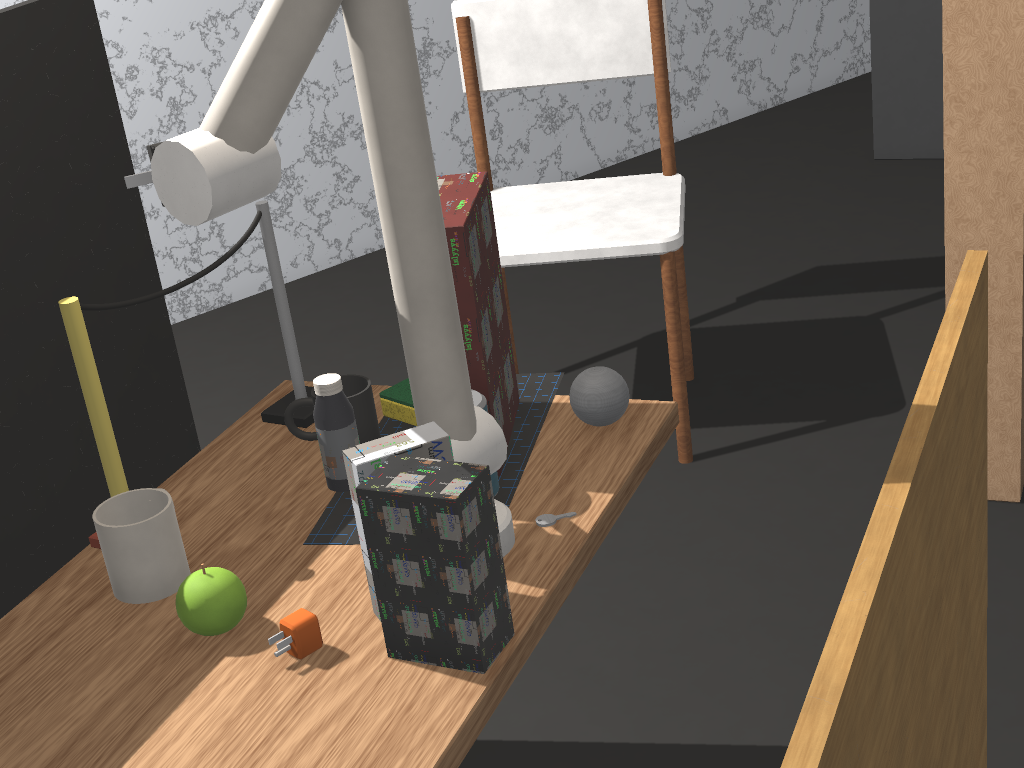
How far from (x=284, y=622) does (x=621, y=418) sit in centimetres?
52.6

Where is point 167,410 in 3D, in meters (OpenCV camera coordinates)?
(-0.458, 0.035, 1.995)

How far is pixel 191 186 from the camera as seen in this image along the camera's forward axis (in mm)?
1225

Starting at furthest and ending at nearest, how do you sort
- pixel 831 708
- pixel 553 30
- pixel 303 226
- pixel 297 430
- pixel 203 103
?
pixel 303 226
pixel 203 103
pixel 553 30
pixel 297 430
pixel 831 708

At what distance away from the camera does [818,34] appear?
523.7cm

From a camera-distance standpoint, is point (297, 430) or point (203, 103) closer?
point (297, 430)

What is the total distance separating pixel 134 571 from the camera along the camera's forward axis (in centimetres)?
145.9

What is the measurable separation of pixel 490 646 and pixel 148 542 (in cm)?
37.4

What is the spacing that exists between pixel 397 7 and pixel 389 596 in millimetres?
501

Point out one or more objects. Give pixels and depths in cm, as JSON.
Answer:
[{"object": "plug", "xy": [298, 634], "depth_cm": 133.5}, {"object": "ball", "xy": [599, 396], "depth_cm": 166.1}]

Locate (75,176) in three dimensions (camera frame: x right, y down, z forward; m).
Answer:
(-0.525, -0.249, 1.805)

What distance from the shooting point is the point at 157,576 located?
1.467 meters

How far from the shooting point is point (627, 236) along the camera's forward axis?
2.744 metres

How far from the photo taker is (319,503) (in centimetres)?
161.9

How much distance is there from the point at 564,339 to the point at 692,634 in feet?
4.189

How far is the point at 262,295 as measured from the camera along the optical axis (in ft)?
13.416

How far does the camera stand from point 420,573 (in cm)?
127.3

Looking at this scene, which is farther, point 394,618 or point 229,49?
point 229,49
